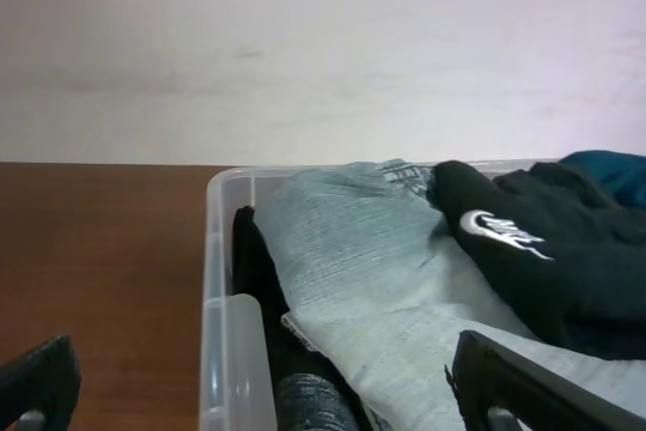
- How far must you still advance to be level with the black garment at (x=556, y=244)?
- About 8.1 cm.
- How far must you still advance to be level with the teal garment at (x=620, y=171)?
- About 19.2 cm.
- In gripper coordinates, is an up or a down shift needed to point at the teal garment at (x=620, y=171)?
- Down.
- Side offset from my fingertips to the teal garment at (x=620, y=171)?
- 25.2 cm right.
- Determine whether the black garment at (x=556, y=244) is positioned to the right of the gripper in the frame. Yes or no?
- Yes.
